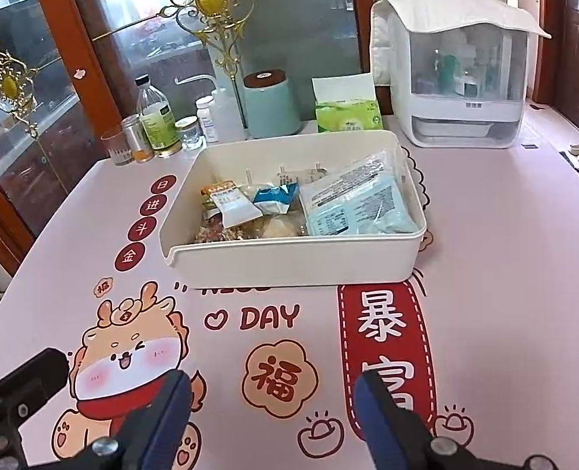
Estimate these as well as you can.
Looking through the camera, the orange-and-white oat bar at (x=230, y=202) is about 475 mm away.
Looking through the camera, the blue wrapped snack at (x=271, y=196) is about 464 mm away.
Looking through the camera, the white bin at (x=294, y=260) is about 388 mm away.
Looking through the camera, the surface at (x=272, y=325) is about 391 mm away.
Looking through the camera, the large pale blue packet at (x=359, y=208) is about 398 mm away.
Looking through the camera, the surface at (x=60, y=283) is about 511 mm away.
